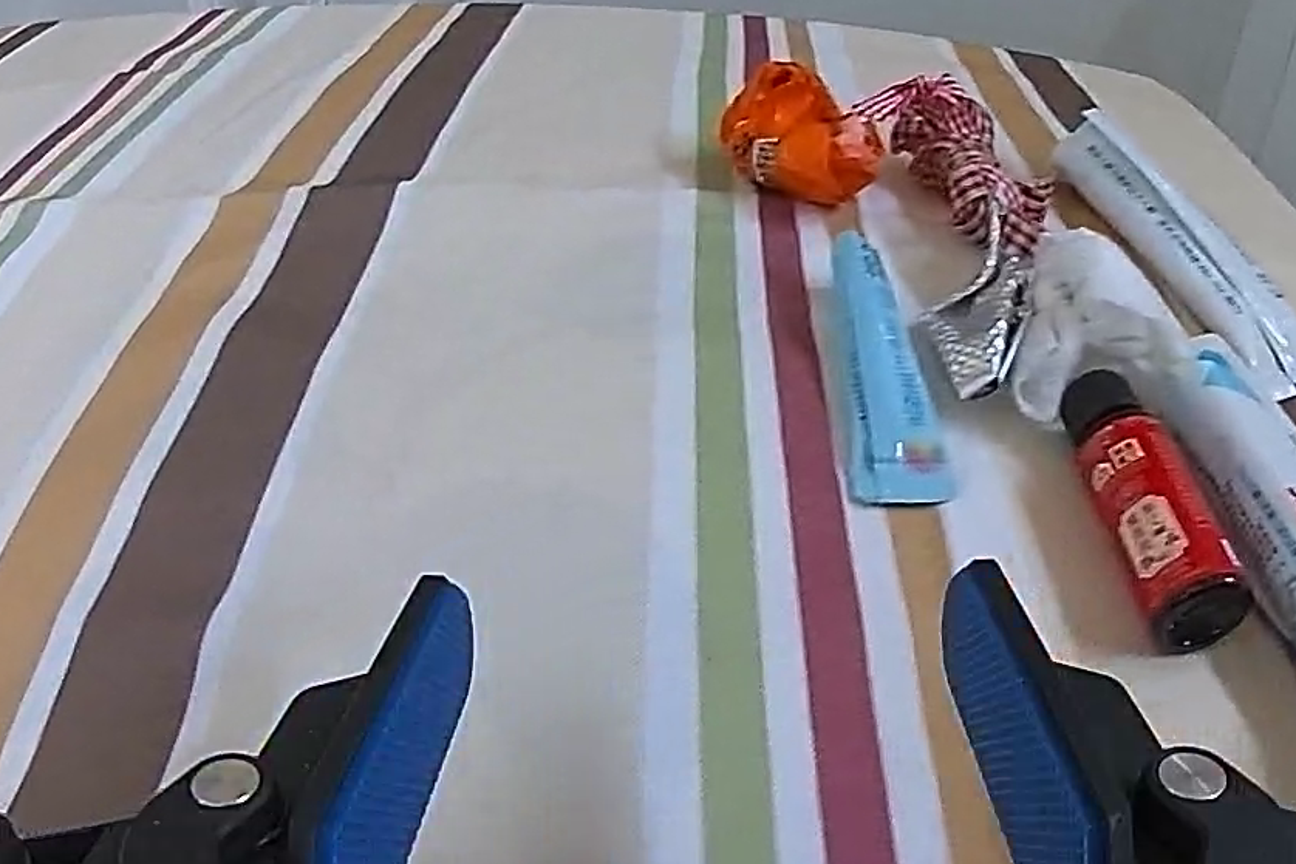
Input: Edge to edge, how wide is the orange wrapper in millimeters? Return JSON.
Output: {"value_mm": 52}
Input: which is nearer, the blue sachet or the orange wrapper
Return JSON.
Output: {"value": "blue sachet"}
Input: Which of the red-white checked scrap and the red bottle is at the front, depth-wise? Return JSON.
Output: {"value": "red bottle"}
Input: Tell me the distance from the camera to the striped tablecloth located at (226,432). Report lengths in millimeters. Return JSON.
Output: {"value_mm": 207}
